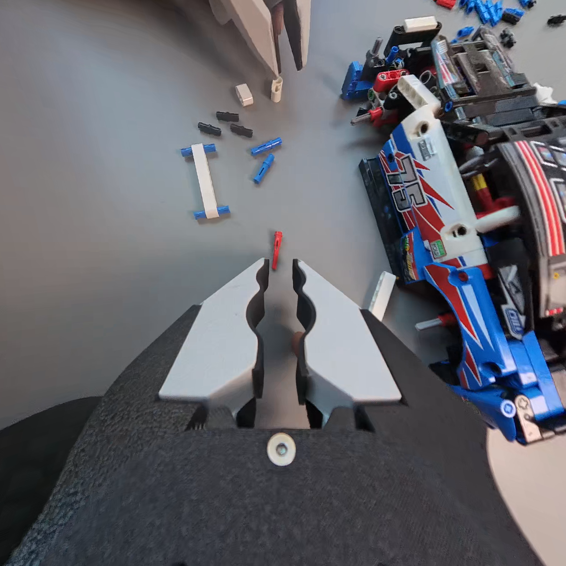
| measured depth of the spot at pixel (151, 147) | 0.17 m |
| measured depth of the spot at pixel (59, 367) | 0.14 m |
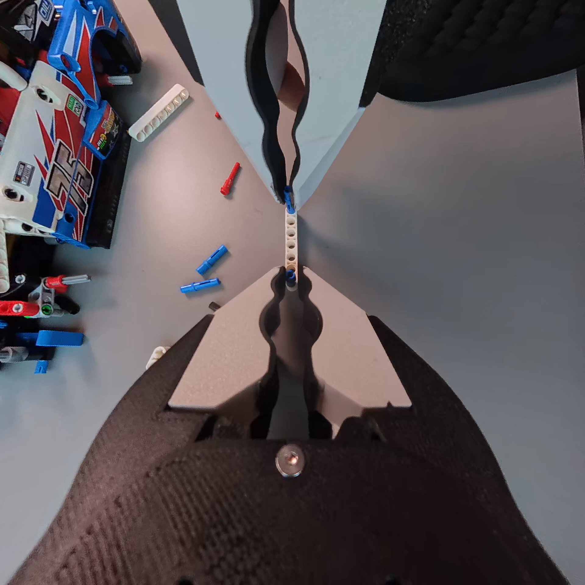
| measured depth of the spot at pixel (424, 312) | 0.15 m |
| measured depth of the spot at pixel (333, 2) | 0.07 m |
